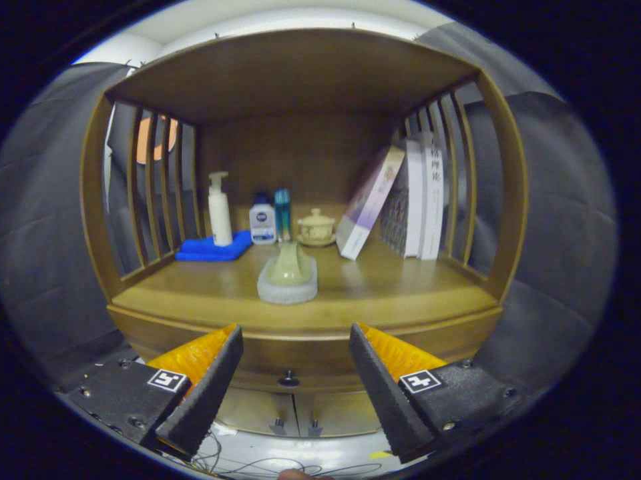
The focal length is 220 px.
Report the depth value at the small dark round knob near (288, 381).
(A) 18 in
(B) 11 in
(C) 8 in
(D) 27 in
C
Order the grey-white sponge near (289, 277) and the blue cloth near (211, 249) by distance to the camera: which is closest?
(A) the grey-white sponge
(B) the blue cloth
A
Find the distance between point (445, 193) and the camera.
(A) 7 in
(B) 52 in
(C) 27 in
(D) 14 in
D
